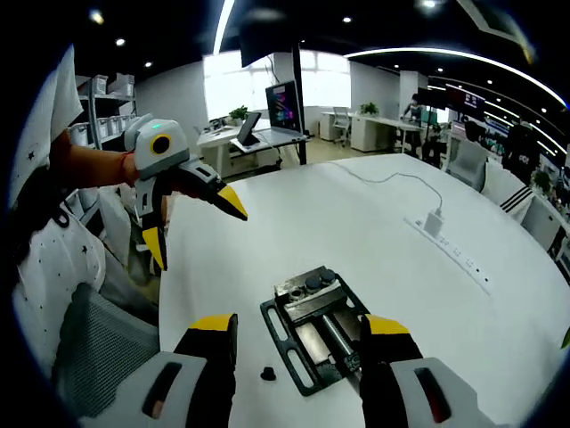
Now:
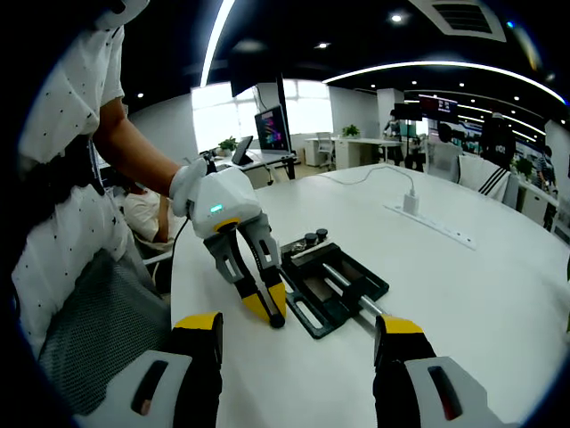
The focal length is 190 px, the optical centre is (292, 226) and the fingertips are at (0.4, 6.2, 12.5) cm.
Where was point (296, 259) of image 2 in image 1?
[292, 307]
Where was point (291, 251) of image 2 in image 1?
[288, 296]
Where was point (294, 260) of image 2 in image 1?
[289, 310]
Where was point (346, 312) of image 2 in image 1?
[337, 376]
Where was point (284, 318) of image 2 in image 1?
[275, 373]
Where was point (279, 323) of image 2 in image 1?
[269, 377]
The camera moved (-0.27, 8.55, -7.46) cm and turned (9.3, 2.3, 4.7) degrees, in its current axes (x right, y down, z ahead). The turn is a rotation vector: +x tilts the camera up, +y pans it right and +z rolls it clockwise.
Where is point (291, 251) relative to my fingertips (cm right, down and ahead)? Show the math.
Same point in image 1: (288, 296)
Lens distortion: small
With the camera's turn undone = (288, 296) rotated by (-9.3, -2.3, -4.7) degrees = (287, 334)
Shift in y = 334 - 251 = 83 px
Pixels from centre = 334 - 226 = 108 px
Depth = (focal length * move down - pixels from centre * move ahead) / shift = (190 * 8.55 - 108 * (-7.46)) / 83 = (1624.5 - (-805.68)) / 83 = 2430.18 / 83 = 29.3 cm
Right of the camera = (x - centre x) * depth / focal length = (291 - 292) * 29.3 / 190 = -0.2 cm
Down from the camera = (y - centre y) * depth / focal length = (251 - 226) * 29.3 / 190 = 3.9 cm
From the fingertips = (right, down, depth) - fingertips = (-0.2, 3.9, 29.3) - (0.4, 6.2, 12.5) = (-0.6, -2.3, 16.8) cm
Would closing now pinch that exact spot? no
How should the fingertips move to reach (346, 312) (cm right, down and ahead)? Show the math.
Same point in image 1: (337, 376)
Lens distortion: too large to triangulate
Estimated depth ≈ 20.6 cm
Right of the camera ≈ 6.5 cm
Down from the camera ≈ 10.4 cm
From the fingertips = (right, down, depth) - fingertips = (6.5, 10.4, 20.6) - (0.4, 6.2, 12.5) = (6.1, 4.2, 8.1) cm
Would closing now pinch that exact spot? no
